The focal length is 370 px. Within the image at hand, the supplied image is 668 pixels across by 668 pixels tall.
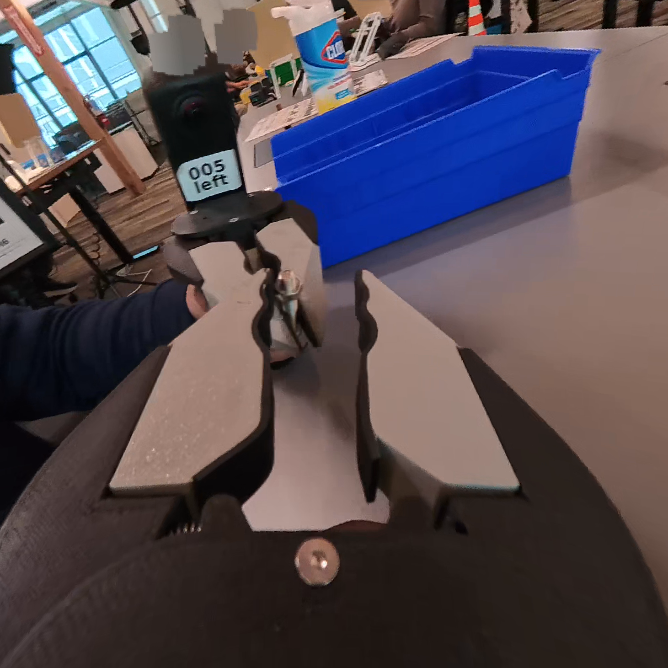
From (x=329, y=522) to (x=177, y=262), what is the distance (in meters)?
0.161

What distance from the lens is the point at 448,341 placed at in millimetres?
99

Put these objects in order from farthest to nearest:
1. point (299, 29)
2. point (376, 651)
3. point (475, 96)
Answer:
point (299, 29) > point (475, 96) > point (376, 651)

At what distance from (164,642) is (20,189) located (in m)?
2.183

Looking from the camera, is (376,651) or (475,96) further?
(475,96)

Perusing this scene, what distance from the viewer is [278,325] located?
149mm

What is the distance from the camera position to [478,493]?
6.6cm

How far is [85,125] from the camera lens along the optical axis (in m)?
4.114

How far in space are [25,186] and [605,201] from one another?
2089 millimetres

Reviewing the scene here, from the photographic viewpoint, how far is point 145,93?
183 millimetres

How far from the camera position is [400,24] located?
1490 millimetres

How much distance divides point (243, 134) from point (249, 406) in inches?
52.06

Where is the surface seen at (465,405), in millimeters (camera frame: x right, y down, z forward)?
(28, 15, 81)

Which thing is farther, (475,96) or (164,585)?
(475,96)

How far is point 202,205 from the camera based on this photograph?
246 mm

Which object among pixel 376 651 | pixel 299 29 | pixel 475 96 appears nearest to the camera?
pixel 376 651

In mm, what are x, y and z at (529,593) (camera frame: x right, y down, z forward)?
(24, 33, 51)

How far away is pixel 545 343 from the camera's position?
0.238 m

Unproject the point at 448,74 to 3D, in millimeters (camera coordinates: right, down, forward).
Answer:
(144, -331, 451)

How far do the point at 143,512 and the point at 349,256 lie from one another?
1.115 ft

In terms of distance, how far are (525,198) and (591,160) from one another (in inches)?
3.28

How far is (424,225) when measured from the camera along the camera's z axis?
1.212 ft
